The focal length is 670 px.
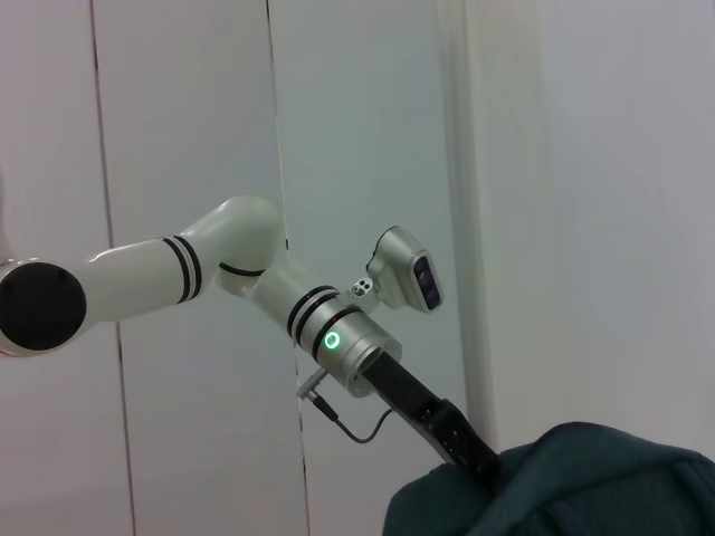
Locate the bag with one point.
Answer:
(581, 480)

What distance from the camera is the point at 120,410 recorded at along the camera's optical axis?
130.1 centimetres

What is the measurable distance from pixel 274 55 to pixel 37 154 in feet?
1.577

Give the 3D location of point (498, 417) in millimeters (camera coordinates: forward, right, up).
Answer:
(1255, 247, -271)

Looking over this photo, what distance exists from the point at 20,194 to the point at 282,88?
52.5cm

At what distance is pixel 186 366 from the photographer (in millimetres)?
1321

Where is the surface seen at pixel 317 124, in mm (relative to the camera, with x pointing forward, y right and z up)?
(1362, -95, 294)

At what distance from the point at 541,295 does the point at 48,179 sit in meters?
0.900

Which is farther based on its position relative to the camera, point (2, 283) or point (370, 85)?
point (370, 85)

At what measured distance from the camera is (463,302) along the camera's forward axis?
138.0 centimetres

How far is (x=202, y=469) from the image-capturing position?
52.27 inches

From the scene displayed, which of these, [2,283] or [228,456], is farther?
[228,456]

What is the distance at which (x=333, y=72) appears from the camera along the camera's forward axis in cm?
136.3

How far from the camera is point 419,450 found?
136.7cm

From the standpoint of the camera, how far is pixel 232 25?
1.344 metres

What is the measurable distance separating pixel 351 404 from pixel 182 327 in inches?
14.37

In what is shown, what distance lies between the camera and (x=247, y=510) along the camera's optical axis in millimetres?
1336

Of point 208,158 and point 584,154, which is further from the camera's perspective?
point 208,158
